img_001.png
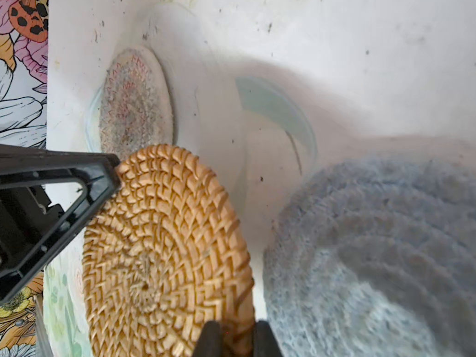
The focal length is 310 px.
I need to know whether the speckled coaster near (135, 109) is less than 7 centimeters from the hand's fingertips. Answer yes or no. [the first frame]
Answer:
No.
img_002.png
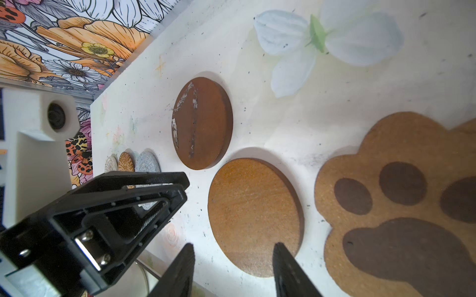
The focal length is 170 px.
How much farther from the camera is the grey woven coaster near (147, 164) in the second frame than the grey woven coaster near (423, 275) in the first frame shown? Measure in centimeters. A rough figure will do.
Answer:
23 centimeters.
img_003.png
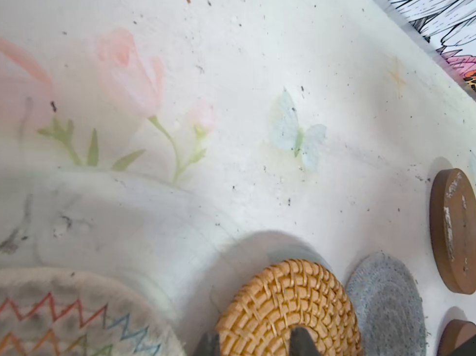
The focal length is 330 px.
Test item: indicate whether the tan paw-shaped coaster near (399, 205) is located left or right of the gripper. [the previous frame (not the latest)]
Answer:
Right.
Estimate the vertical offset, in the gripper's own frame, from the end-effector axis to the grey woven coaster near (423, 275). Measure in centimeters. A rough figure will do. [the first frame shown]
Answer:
2 centimeters up.
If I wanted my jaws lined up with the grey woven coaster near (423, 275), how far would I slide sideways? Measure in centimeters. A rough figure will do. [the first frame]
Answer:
6 centimeters right.
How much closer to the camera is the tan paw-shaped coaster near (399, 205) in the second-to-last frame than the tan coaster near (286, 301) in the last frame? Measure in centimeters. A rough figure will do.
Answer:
4 centimeters.
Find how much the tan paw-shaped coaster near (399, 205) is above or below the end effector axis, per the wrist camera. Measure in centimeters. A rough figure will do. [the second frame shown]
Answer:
2 centimeters up.
